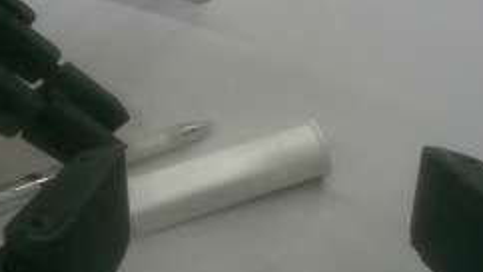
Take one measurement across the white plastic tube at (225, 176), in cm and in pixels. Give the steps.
True size ~ 2.3 cm
Edges: (218, 152), (233, 202)
Apparent size = sqrt((233 - 218)**2 + (202 - 152)**2) = 52 px
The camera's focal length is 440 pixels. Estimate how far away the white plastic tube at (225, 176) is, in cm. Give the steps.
Distance = focal length * true size / apparent size = 440 * 2.3 / 52 = 19.5 cm
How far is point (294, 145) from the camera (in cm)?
18.7
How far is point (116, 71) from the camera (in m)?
0.277
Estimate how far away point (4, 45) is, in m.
0.195
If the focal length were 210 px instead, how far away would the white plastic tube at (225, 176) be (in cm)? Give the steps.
Distance = focal length * true size / apparent size = 210 * 2.3 / 52 = 9.3 cm
